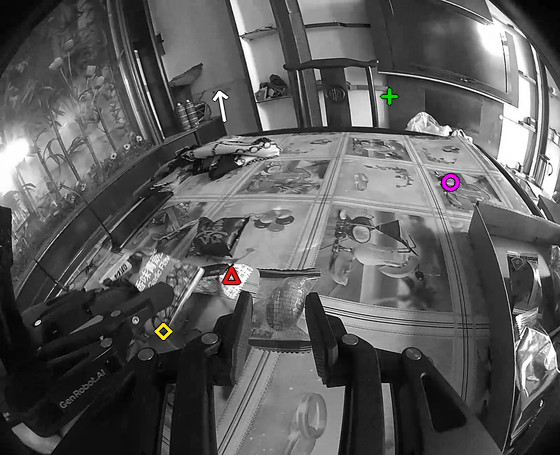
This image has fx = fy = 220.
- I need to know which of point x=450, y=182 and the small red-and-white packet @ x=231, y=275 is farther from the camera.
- point x=450, y=182
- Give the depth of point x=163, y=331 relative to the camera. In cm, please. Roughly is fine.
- 16 cm
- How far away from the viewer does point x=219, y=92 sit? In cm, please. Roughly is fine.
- 136 cm
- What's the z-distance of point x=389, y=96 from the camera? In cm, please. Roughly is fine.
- 105 cm
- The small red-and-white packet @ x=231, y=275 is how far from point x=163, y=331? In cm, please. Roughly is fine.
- 8 cm
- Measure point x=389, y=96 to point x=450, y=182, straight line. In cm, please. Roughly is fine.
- 128 cm
